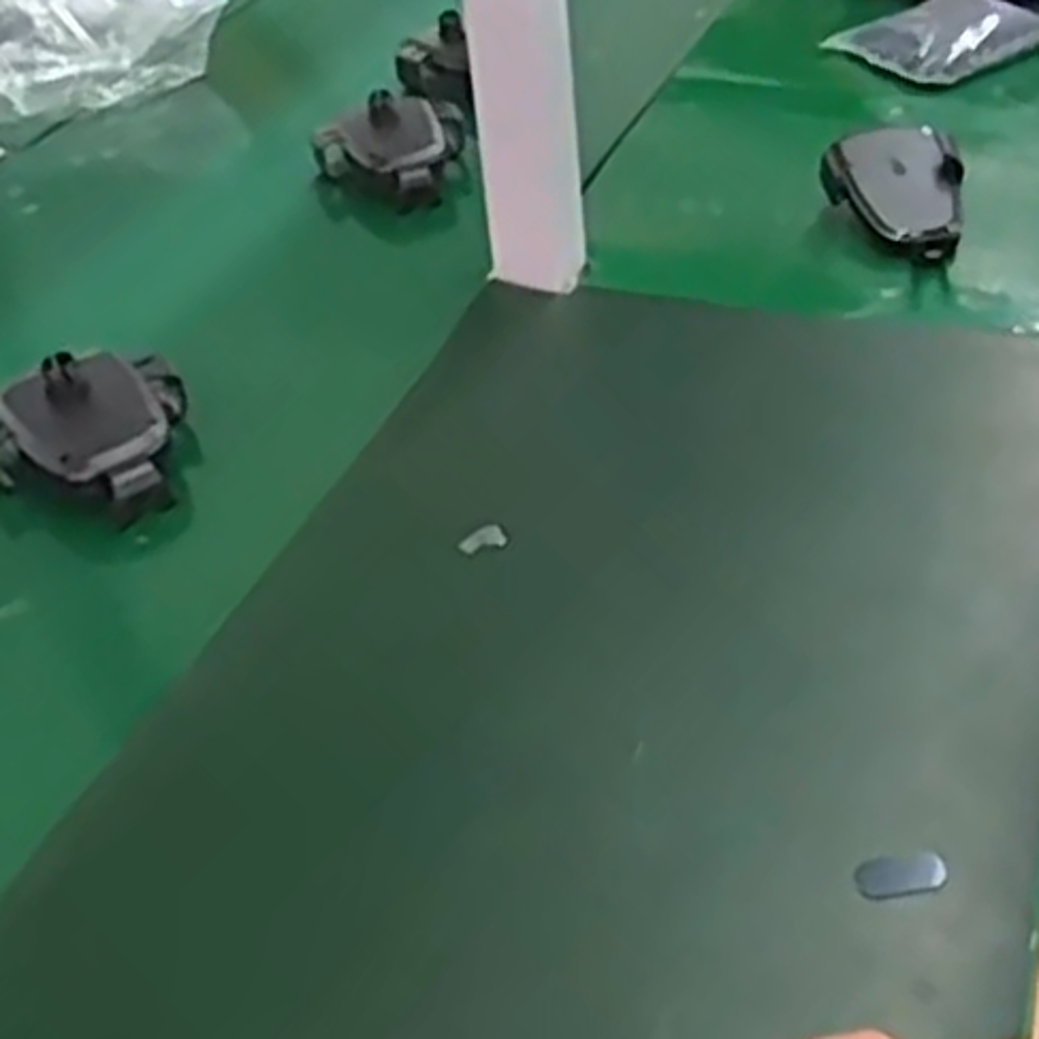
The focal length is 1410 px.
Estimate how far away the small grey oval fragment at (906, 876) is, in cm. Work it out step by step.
Edges: (854, 881), (947, 871)
Physical size ≈ 3.3 cm
Size in the image = √((947 − 854)² + (881 − 871)²) = 94 px
Depth = focal length × physical size ÷ size in the image = 1410 × 3.3 ÷ 94 = 49.5 cm
